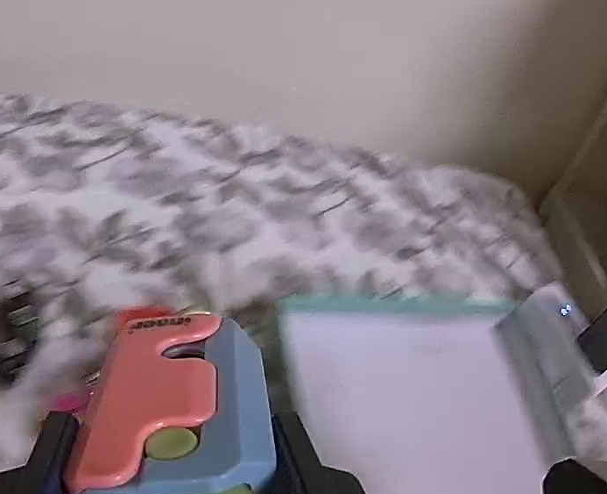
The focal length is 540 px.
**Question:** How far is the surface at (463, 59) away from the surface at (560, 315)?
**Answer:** roughly 0.288 metres

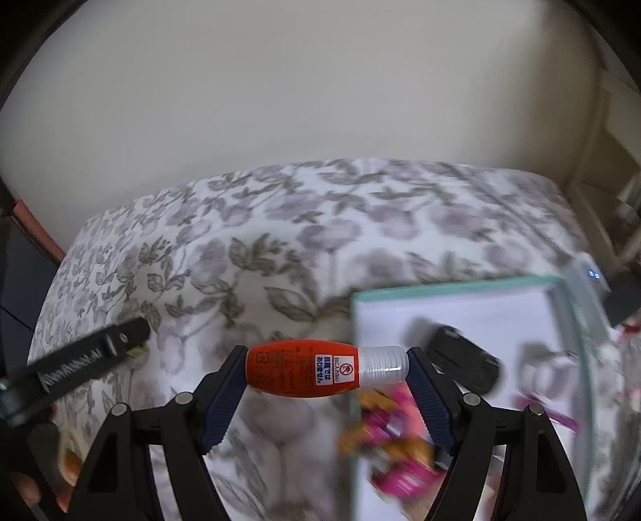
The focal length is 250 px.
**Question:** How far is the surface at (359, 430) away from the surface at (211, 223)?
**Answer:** roughly 0.321 metres

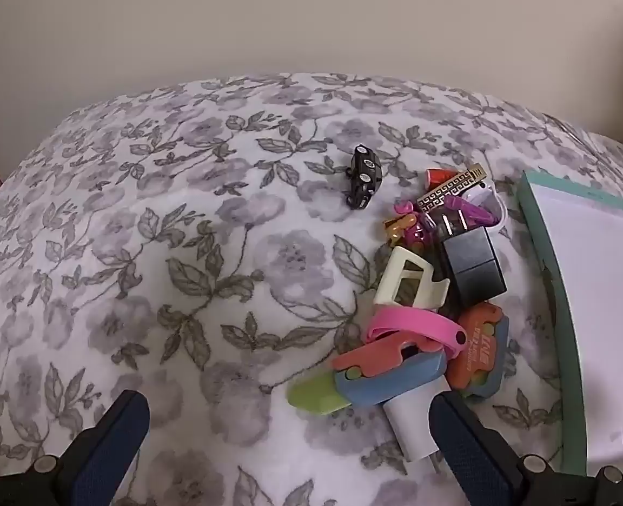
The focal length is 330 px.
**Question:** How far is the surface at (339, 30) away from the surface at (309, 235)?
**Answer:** roughly 0.398 metres

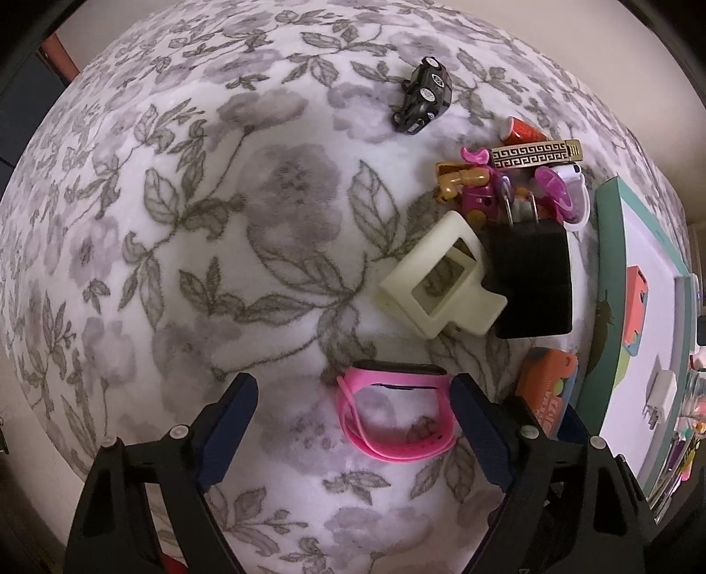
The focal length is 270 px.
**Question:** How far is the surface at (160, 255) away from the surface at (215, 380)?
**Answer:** roughly 0.081 metres

